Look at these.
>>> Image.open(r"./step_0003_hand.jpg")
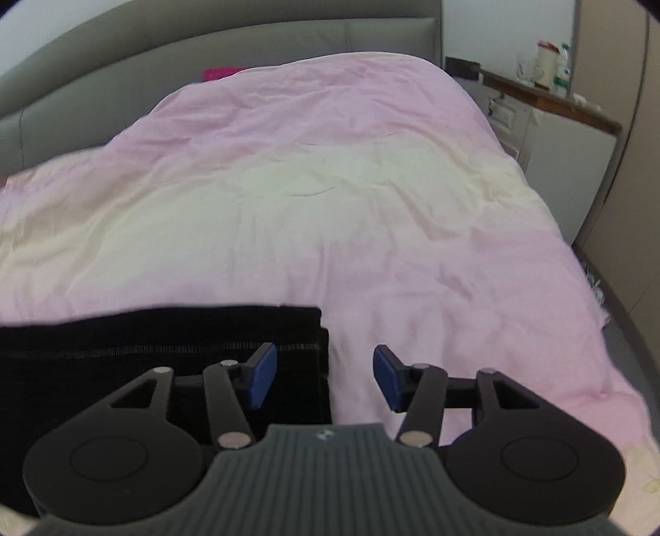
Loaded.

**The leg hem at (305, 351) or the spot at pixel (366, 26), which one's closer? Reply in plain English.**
the leg hem at (305, 351)

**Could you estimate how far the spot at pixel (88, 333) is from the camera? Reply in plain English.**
Its depth is about 231 mm.

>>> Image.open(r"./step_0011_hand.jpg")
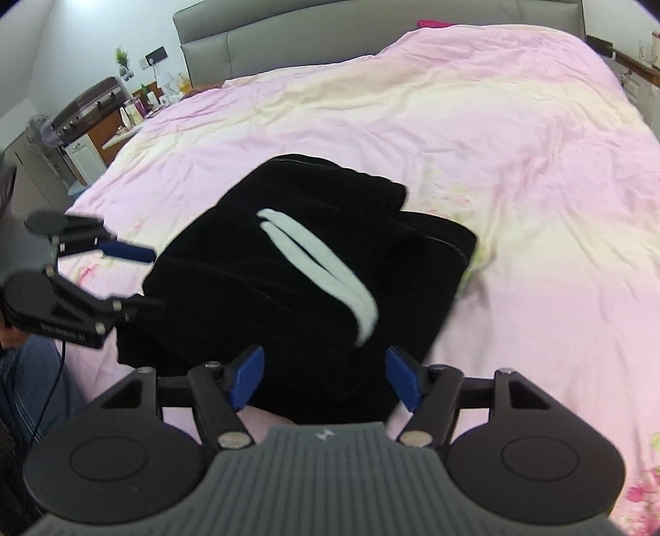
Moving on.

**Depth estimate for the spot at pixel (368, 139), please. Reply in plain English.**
It's 522 mm away.

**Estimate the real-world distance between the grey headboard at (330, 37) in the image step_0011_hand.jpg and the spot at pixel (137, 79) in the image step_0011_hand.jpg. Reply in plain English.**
Around 1460 mm, point to point.

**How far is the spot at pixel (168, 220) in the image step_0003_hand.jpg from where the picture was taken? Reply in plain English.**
Around 351 mm.

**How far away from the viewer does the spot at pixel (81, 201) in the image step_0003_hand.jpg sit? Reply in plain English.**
Looks like 372 mm.

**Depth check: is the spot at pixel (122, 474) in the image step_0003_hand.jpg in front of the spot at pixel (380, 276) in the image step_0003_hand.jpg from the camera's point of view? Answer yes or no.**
Yes

